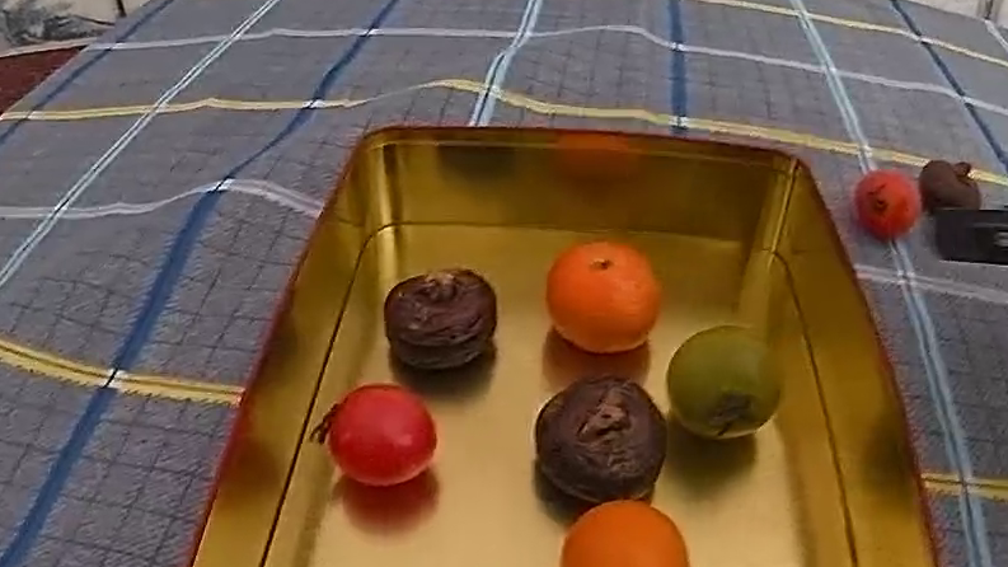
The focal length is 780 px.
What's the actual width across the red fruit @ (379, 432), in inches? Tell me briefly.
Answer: For the red fruit @ (379, 432), the width is 1.2 inches.
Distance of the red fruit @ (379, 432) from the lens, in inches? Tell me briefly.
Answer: The scene depth at the red fruit @ (379, 432) is 8.8 inches.
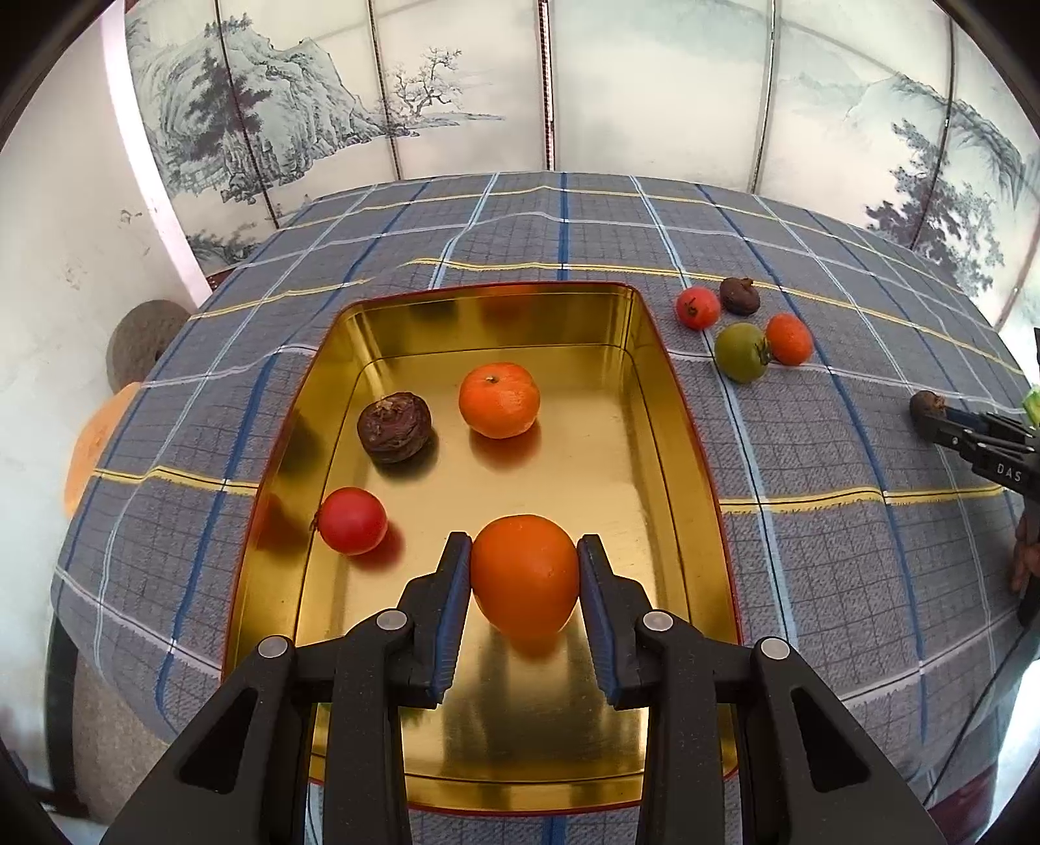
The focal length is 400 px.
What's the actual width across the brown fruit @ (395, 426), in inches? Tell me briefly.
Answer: For the brown fruit @ (395, 426), the width is 1.5 inches.
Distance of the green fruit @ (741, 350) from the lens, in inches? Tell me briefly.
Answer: The scene depth at the green fruit @ (741, 350) is 8.2 inches.
